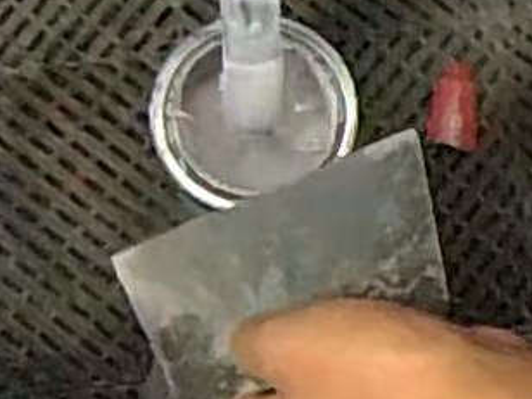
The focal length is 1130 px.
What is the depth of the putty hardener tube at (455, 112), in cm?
70.6
